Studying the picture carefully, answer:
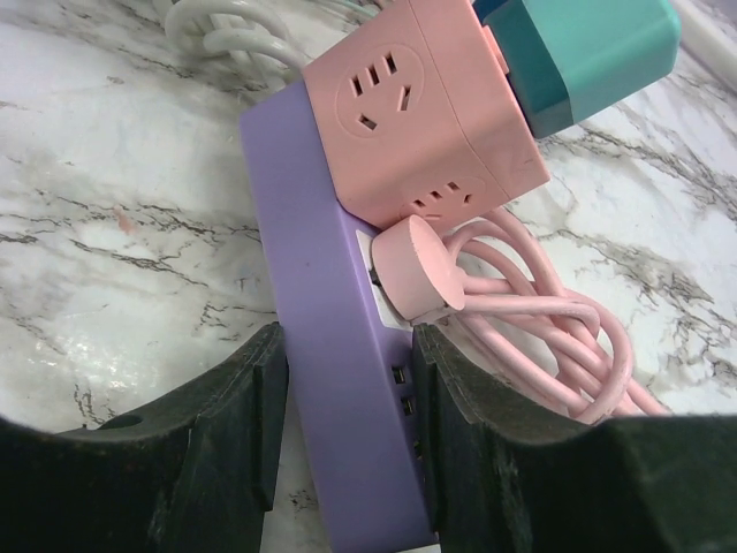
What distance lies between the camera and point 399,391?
128 mm

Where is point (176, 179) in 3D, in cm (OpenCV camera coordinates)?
(-7.9, -4.1, 18.3)

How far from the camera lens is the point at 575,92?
0.437ft

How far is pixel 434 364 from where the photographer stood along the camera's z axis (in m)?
0.110

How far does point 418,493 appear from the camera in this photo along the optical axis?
0.384ft

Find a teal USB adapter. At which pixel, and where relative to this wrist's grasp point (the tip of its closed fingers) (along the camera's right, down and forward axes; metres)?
[587,52], offset (0.069, -0.085, -0.020)

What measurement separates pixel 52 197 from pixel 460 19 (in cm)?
15.1

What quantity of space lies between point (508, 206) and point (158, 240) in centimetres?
18.4

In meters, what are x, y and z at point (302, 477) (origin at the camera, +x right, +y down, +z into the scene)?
(-0.024, 0.070, 0.158)

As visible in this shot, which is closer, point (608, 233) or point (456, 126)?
point (456, 126)

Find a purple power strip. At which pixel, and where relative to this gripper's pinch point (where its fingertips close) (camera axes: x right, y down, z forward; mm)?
(335, 347), offset (-4, 0, -16)

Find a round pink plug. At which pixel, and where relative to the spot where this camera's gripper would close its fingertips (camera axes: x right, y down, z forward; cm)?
(415,271), offset (1.9, -2.2, -1.3)

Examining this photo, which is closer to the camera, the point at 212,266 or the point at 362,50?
the point at 362,50

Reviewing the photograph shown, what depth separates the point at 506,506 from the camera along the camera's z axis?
0.058 m

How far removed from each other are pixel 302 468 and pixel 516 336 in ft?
0.385

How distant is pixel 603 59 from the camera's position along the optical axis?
0.128 metres

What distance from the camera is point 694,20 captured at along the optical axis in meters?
0.452

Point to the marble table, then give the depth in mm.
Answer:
(104, 229), 164 mm

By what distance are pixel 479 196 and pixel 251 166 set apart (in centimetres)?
7.9

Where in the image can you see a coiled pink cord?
[553,347]

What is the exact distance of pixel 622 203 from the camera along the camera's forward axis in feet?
1.014

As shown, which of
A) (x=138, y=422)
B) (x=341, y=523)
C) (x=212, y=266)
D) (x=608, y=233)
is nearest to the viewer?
(x=138, y=422)

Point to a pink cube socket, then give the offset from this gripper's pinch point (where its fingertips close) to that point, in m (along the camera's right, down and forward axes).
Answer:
(419, 115), offset (0.020, -0.068, -0.016)
